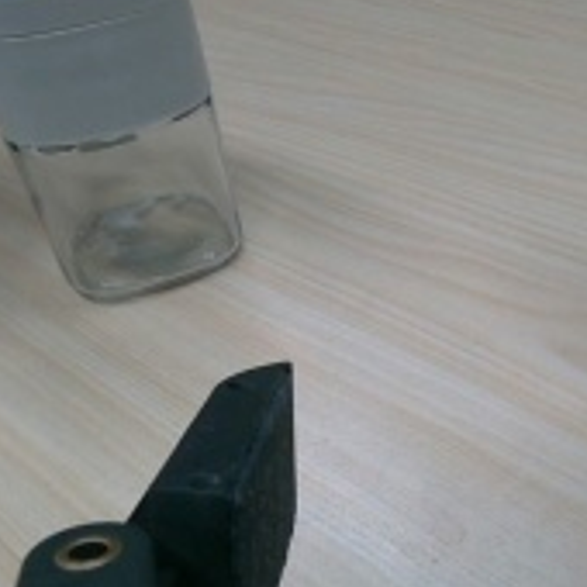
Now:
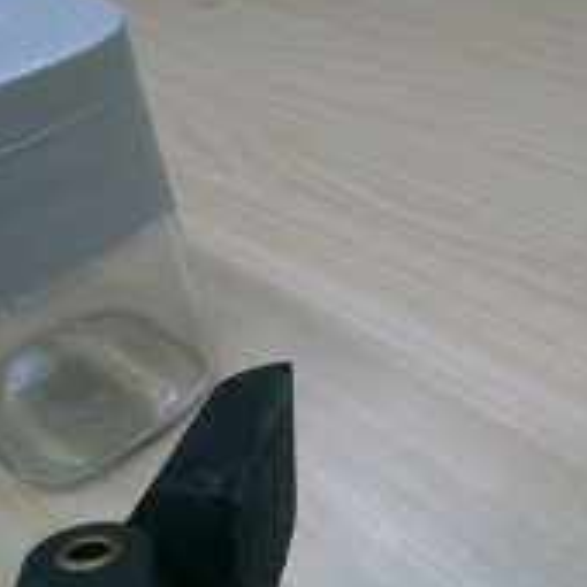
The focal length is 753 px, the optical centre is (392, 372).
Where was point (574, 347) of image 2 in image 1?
[502, 345]
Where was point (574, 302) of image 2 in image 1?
[504, 302]
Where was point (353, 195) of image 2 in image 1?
[294, 206]
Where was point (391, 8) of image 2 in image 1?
[336, 20]
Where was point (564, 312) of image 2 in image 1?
[494, 312]
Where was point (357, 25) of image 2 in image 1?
[302, 38]
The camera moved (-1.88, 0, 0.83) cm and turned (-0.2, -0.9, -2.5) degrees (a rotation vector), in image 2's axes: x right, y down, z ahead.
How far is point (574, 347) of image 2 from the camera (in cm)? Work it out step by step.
Match in image 1: (502, 345)
Lens distortion: small
With the camera's turn undone = (502, 345) rotated by (0.2, 0.9, 2.5) degrees = (515, 347)
Disparity in x = 515 - 574 = -59 px
Pixels from centre = 515 - 392 = 123 px
Depth = (focal length * move right - pixels from centre * move ahead) / disparity = (753 * (-1.88) - 123 * 0.83) / (-59) = (-1415.64 - 102.09) / (-59) = -1517.73 / (-59) = 25.7 cm
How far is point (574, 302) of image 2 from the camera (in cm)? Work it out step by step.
Match in image 1: (504, 302)
Lens distortion: small
With the camera's turn undone = (504, 302) rotated by (0.2, 0.9, 2.5) degrees = (519, 304)
Disparity in x = 519 - 574 = -55 px
Pixels from centre = 519 - 392 = 127 px
Depth = (focal length * move right - pixels from centre * move ahead) / disparity = (753 * (-1.88) - 127 * 0.83) / (-55) = (-1415.64 - 105.41) / (-55) = -1521.05 / (-55) = 27.7 cm
